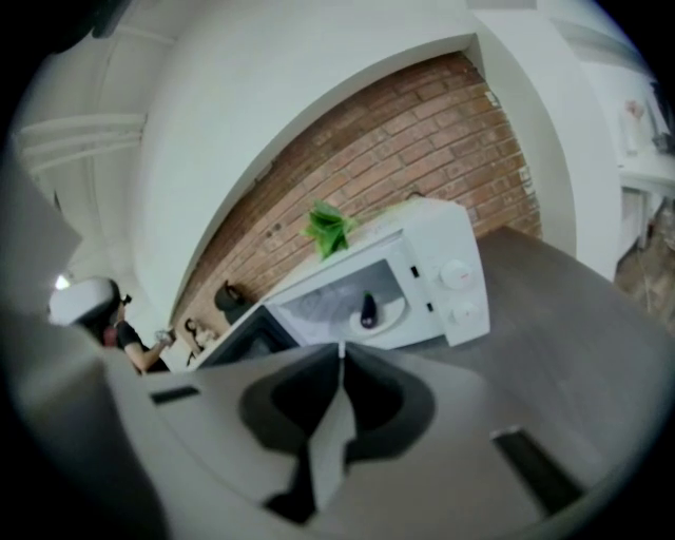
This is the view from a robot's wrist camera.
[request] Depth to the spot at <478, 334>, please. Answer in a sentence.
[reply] Seen from the camera, the spot at <478, 334> lies at a depth of 22.0 cm.
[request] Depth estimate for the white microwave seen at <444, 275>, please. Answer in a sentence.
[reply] Relative to the camera, the white microwave seen at <444, 275> sits at a depth of 18.6 cm.
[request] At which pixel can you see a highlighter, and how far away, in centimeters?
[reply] I can't tell, because I don't see any highlighter.
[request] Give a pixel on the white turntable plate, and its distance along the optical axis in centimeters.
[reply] <385, 313>, 37.5 cm
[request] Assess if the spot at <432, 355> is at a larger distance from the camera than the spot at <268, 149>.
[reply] no
